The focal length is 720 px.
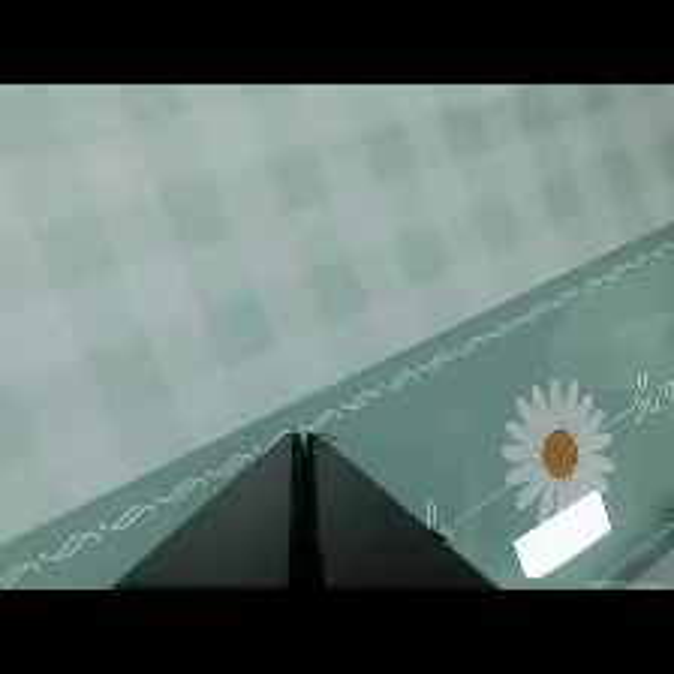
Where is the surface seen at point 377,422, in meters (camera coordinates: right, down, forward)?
(0.044, 0.051, 0.498)

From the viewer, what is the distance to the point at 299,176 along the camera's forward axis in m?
0.486

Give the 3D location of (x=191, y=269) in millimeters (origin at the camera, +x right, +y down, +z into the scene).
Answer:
(-76, -49, 446)

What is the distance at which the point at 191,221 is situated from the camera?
1.472 ft

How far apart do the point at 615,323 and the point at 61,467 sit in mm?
456

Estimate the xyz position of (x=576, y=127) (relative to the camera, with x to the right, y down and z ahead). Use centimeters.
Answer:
(22.1, -18.6, 60.9)

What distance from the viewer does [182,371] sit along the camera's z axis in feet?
1.437

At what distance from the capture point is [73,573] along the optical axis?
401mm

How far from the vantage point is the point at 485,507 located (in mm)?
535

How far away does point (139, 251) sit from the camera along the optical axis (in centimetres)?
43.3

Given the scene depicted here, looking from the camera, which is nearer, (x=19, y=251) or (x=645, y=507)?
(x=19, y=251)

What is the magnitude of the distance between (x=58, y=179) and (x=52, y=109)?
4.1 centimetres

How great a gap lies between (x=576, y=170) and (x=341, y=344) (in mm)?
274

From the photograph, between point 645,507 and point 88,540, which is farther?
point 645,507

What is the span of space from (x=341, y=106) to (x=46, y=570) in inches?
13.87

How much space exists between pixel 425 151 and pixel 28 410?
0.330m

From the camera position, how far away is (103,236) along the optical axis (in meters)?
0.423

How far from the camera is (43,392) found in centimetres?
40.1

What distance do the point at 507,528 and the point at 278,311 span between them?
0.794ft

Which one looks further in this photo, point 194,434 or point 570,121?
point 570,121

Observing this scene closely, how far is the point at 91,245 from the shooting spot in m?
0.420
